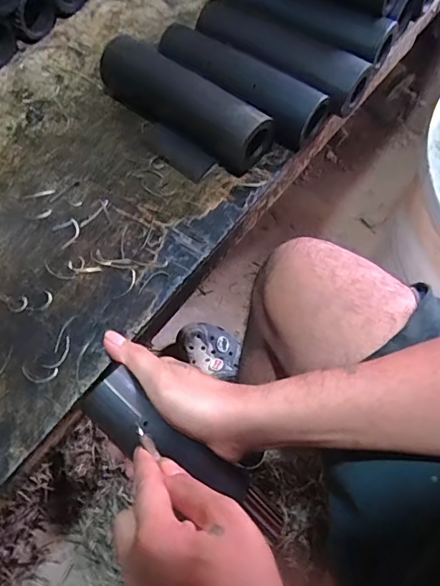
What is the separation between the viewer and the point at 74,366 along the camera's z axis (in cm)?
37.7

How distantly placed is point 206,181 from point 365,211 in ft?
2.21

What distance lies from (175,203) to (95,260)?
9.2 cm

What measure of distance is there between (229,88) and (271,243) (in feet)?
1.92

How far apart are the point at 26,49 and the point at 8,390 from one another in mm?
391

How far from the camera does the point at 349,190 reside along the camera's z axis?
1.07 meters

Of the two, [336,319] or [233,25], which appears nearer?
[336,319]

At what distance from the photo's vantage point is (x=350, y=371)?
0.36 meters

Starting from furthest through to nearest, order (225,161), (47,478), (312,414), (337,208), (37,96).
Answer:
(337,208), (47,478), (37,96), (225,161), (312,414)

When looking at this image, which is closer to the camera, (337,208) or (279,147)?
(279,147)

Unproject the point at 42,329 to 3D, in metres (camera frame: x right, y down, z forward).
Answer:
(-0.148, 0.030, 0.390)

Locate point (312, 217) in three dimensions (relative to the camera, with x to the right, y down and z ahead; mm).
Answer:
(199, -164, 1044)

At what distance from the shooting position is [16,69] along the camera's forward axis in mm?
515

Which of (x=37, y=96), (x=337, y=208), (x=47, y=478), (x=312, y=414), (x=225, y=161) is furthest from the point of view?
(x=337, y=208)

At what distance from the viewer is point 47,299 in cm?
40.1

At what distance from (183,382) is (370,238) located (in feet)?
2.64

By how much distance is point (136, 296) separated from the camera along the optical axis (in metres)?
0.40

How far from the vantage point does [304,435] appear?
35.0 centimetres

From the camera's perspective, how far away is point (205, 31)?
48.6 cm

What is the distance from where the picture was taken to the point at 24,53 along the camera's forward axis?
53.1 cm

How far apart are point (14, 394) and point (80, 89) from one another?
1.075ft

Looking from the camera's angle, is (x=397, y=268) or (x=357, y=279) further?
(x=397, y=268)

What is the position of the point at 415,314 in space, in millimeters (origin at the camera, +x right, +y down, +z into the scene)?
(164, 18, 406)
